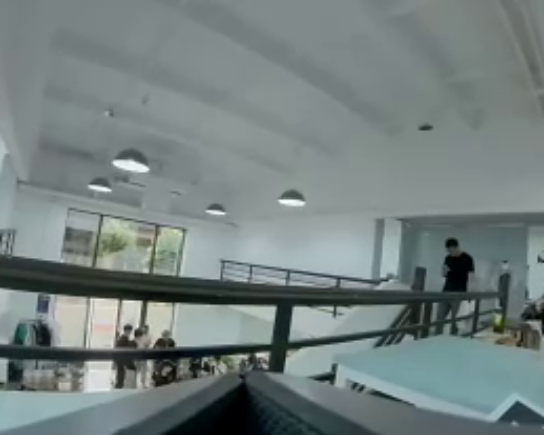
Of pixel column 158, row 72 and pixel column 158, row 160, which is a longer way from the camera? Pixel column 158, row 160 is deeper.
Please tell me the depth of pixel column 293, row 228 as seen from the camera. It's 6.37 m away.
Can you tell me whether pixel column 374, row 1 or pixel column 183, row 76 is closer to the camera? I'd say pixel column 374, row 1.
How far into the scene is pixel column 440, row 129, counting from the camera? Depth: 5.10 m.
Please verify whether the lens is less than 4 m from pixel column 91, row 373. No
How far apart, point to point, are pixel column 91, row 373 and pixel column 374, row 1? ~7.86 m
